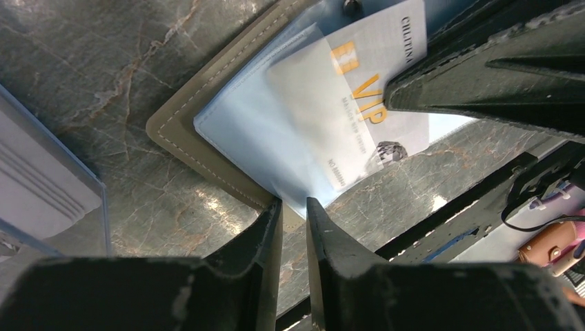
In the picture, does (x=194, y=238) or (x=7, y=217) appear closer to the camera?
(x=7, y=217)

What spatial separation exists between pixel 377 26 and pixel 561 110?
0.240 ft

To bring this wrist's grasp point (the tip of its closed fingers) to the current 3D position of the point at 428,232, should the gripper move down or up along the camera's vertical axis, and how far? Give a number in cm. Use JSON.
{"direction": "down", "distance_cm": 4.5}

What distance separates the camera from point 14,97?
0.078 m

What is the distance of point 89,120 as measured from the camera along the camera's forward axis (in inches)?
3.53

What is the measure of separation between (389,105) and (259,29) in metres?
0.059

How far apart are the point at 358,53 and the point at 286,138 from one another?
0.042m

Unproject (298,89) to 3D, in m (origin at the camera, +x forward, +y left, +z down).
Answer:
(0.109, 0.000, -0.028)

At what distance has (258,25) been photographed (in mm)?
94

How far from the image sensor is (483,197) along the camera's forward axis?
29.4 cm

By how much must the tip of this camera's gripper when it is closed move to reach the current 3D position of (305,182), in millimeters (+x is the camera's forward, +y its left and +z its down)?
(-10, -6, -11)

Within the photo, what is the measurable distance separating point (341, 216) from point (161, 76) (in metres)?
0.137

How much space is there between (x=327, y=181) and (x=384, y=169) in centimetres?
5.4

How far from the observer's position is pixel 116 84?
8.7cm

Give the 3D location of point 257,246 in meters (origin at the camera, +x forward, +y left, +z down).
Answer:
(0.086, 0.012, 0.023)

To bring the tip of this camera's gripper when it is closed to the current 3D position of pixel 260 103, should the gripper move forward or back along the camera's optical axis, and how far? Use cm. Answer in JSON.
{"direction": "back", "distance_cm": 4.2}

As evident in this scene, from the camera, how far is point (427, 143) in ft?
0.498

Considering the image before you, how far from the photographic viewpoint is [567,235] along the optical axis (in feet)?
1.801

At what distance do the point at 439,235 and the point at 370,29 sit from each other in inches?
10.33

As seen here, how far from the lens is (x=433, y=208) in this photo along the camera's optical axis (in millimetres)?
256

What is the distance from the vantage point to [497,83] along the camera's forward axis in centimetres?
10.3

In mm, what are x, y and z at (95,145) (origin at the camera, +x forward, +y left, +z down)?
(95, 65, -7)

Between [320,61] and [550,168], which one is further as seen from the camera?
[550,168]

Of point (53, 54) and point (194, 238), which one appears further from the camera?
point (194, 238)

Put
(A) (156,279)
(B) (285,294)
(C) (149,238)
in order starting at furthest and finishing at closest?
(B) (285,294), (C) (149,238), (A) (156,279)

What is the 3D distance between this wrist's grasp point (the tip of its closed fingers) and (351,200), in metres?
0.051

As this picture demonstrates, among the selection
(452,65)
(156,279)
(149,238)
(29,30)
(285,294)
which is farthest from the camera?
(285,294)
